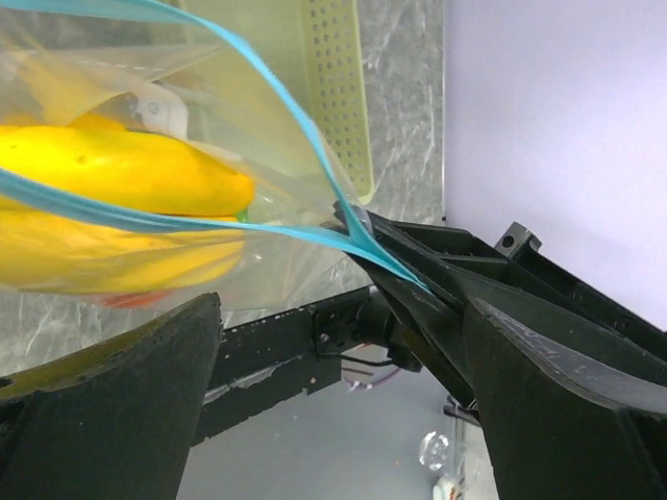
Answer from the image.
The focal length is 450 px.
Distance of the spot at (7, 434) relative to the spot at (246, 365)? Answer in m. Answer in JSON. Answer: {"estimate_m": 0.486}
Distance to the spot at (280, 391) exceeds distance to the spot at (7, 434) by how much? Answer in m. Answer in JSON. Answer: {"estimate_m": 0.509}
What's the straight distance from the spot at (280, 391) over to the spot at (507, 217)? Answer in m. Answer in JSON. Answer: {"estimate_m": 0.489}
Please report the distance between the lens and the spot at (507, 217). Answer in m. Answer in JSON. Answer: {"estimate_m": 0.780}
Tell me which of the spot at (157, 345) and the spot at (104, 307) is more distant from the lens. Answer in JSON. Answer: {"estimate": "spot at (104, 307)"}
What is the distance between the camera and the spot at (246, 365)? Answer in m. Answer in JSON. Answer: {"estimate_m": 0.532}
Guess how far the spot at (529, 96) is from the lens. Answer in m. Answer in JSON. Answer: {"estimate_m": 0.721}
